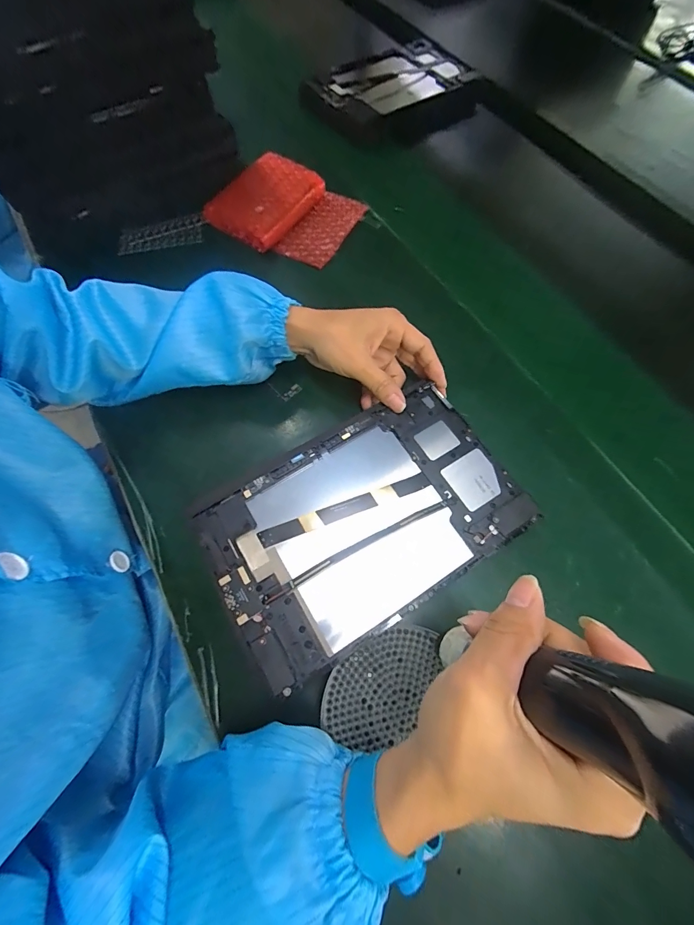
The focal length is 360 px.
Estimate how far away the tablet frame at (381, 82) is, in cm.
57.8
